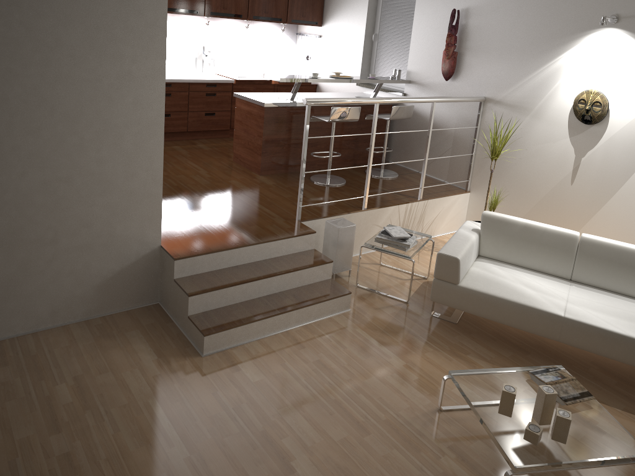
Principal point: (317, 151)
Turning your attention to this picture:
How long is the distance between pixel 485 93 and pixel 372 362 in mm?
3295

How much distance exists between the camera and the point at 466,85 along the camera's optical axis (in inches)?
233

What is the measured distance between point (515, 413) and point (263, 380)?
4.63 ft

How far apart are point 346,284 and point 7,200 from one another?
260 cm

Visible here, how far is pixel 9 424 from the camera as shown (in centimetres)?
274

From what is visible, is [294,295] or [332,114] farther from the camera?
[332,114]

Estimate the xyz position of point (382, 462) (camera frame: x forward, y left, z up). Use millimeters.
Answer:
(2720, -328, -1558)

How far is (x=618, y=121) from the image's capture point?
4.68m

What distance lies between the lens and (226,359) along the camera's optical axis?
341 centimetres

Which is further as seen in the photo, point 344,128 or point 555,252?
point 344,128

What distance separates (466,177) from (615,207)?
160 cm

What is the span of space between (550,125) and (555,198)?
700mm

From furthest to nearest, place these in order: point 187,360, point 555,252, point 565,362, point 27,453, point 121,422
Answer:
point 555,252 > point 565,362 > point 187,360 > point 121,422 > point 27,453

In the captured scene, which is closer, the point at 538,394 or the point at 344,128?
the point at 538,394

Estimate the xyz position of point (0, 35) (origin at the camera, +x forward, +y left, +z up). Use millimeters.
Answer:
(2999, 1752, 638)

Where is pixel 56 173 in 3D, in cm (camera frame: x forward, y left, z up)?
(335, 161, -14)

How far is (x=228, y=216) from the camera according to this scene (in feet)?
15.0

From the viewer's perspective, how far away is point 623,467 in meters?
2.84

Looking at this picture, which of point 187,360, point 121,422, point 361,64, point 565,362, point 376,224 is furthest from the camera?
point 361,64

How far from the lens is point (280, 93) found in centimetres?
645

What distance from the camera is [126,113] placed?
11.5 ft

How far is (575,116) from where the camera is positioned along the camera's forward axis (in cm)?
498

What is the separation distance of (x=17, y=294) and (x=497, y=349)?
320cm
